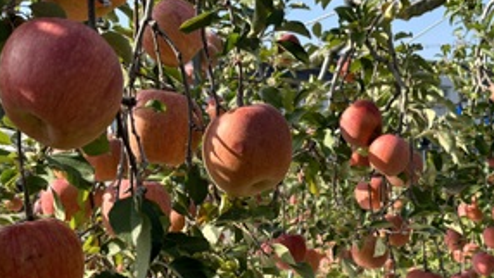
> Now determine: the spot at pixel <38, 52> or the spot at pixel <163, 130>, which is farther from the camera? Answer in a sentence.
Of the pair the spot at pixel <38, 52> and the spot at pixel <163, 130>, the one farther out is the spot at pixel <163, 130>.
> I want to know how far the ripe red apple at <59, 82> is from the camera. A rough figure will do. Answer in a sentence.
From the lens, the ripe red apple at <59, 82> is about 63 cm away.
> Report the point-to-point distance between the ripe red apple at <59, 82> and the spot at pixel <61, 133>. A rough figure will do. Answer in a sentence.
Going straight from the ripe red apple at <59, 82> to the spot at pixel <61, 133> covers 4 cm.
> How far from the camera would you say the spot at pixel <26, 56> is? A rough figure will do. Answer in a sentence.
From the lens, the spot at pixel <26, 56> is about 63 cm away.
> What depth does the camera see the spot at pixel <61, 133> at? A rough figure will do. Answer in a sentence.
The distance between the camera and the spot at pixel <61, 133> comes out to 65 cm.
